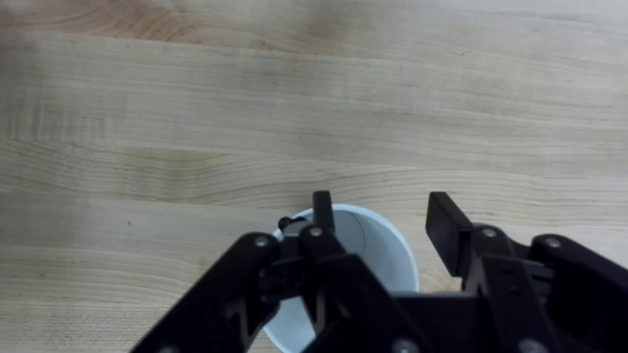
camera-to-pixel (594, 265) distance	10.6cm
distance camera to pixel (216, 151)	28.9cm
depth reading for pixel (107, 240)	29.1cm
closer to viewer pixel (114, 37) vs pixel (490, 262)	pixel (490, 262)
camera-to-pixel (83, 129) distance	28.5cm
